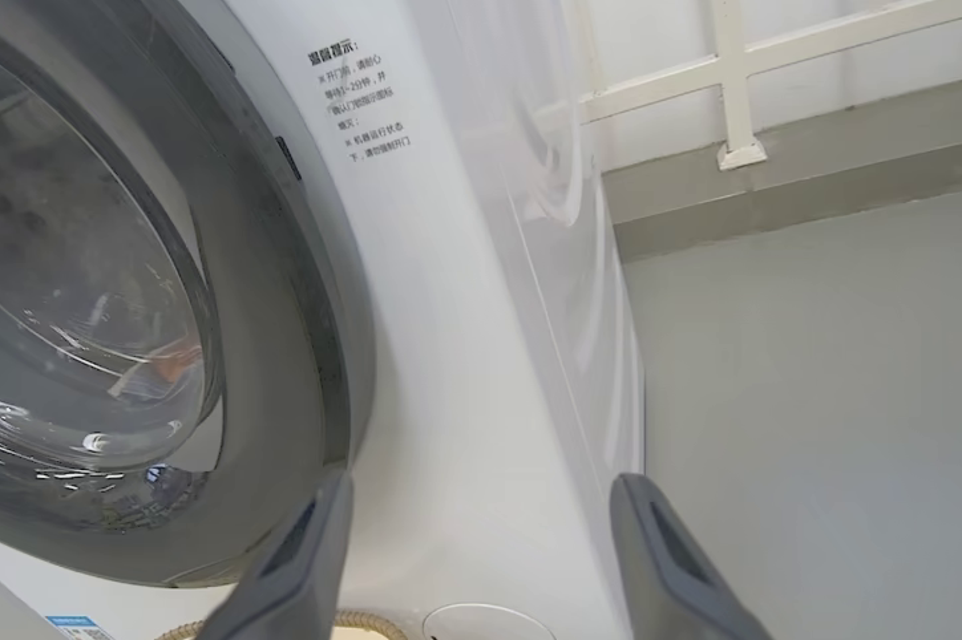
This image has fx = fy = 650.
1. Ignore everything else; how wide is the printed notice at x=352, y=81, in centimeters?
I'd put it at 3.1cm.
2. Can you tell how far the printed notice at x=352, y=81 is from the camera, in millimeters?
The printed notice at x=352, y=81 sits about 258mm away.
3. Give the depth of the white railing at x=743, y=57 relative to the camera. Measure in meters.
Estimated at 0.911m.
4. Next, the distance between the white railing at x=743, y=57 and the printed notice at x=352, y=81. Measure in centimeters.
approx 85.7cm
